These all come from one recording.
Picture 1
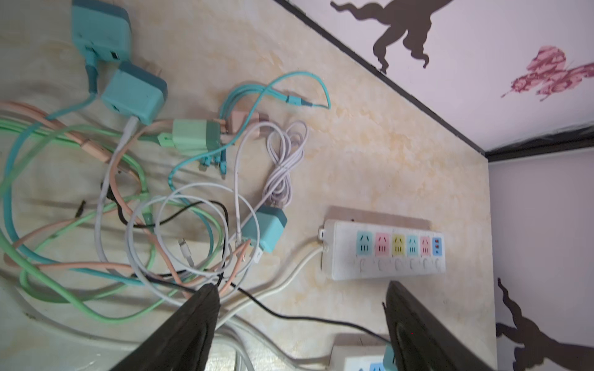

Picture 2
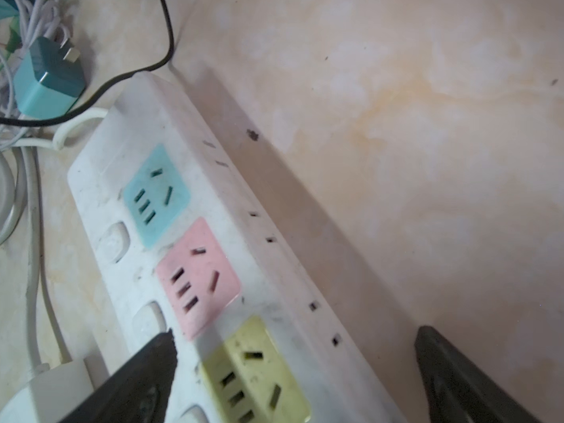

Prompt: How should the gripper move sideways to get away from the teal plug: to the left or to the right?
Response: right

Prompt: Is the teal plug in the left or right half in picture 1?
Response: left

